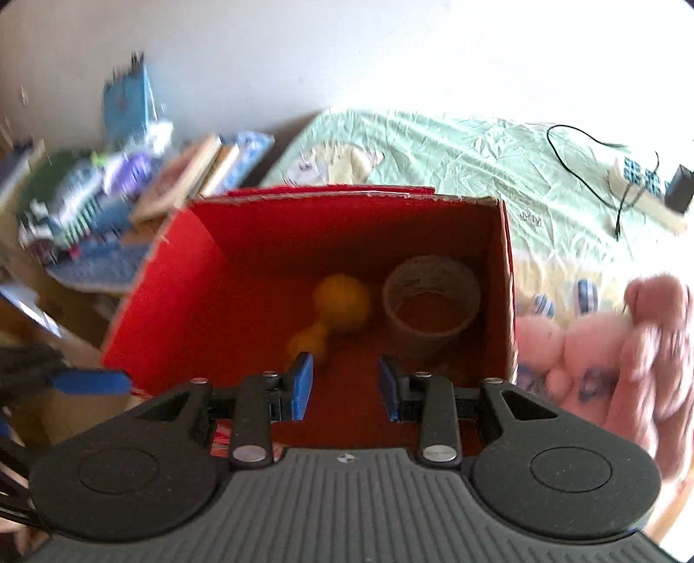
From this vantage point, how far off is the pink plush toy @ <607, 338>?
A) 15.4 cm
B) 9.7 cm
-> A
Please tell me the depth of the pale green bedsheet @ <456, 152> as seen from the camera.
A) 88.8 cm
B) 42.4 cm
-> B
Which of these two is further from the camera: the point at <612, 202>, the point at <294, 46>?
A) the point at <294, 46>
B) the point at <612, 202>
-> A
